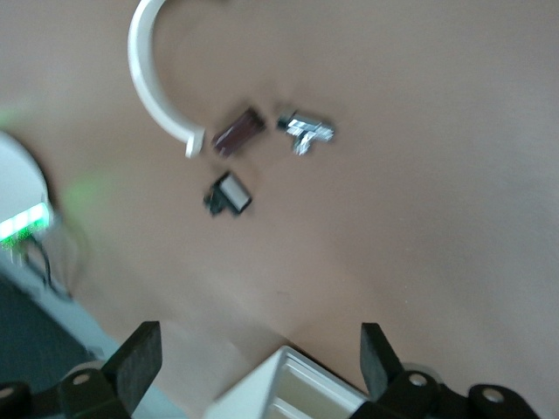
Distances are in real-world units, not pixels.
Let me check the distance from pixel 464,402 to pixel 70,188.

Approximately 60.6 centimeters.

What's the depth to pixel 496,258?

Approximately 37.2 centimeters.

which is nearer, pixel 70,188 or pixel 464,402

Pixel 464,402.

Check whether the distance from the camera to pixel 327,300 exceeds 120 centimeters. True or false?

False.

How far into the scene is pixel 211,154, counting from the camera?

Approximately 42.3 centimeters.

